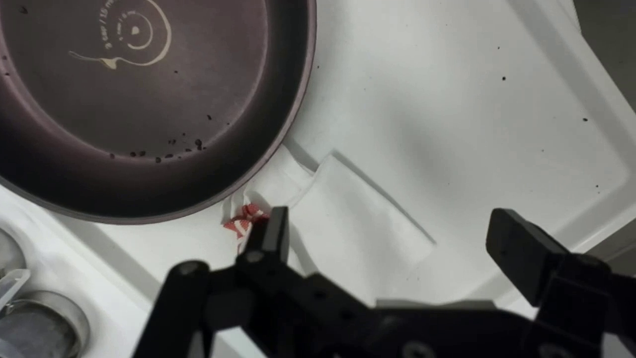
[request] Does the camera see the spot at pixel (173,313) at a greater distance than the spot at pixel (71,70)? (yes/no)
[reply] No.
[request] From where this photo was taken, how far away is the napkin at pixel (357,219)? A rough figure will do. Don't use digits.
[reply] Thirty-five centimetres.
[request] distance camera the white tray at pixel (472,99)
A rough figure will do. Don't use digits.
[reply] Thirty-two centimetres.
